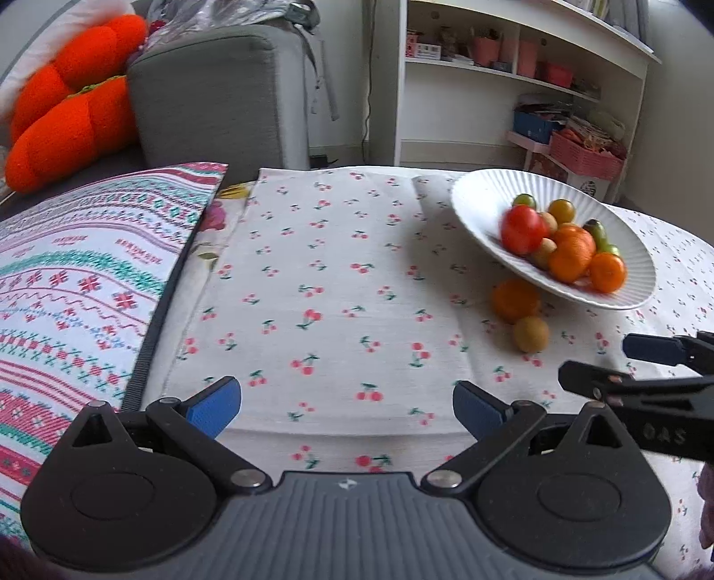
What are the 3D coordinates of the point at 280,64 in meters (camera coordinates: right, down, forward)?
(-0.074, -0.271, 0.296)

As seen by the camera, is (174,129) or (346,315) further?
(174,129)

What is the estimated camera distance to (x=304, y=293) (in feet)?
0.809

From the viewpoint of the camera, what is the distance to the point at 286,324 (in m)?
0.225

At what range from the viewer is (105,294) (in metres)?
0.174

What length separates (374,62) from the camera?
834mm

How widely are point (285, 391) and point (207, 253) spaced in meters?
0.163

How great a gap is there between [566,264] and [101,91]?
0.591 meters

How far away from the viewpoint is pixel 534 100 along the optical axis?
105.6 centimetres

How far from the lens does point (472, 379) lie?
0.634 ft

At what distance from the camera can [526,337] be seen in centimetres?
19.2

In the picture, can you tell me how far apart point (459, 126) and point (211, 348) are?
137.3 cm

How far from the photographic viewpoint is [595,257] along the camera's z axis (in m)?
0.202

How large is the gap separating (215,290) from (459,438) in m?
0.205

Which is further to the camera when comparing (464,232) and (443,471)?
(464,232)

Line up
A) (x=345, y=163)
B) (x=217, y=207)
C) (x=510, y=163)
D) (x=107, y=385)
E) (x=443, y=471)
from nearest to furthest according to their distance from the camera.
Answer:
(x=443, y=471)
(x=107, y=385)
(x=217, y=207)
(x=345, y=163)
(x=510, y=163)

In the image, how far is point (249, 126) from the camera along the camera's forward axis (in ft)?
1.091

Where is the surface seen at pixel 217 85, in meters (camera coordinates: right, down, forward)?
(-0.143, -0.244, 0.289)

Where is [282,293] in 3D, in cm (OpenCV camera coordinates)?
(-4.9, -0.9, 24.7)

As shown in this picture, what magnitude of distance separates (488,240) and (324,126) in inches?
42.12

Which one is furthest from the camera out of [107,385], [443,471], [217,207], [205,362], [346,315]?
[217,207]

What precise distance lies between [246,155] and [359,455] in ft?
1.140

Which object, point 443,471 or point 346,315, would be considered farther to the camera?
point 346,315
